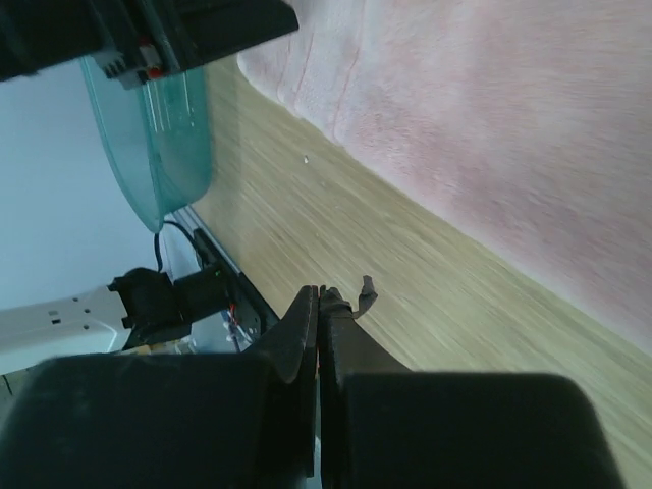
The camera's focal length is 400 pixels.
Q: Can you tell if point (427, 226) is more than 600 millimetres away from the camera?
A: No
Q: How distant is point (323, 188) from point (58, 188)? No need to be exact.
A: Around 557 millimetres
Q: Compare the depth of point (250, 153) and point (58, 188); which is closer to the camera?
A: Point (250, 153)
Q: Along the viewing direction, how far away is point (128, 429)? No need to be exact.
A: Around 30 millimetres
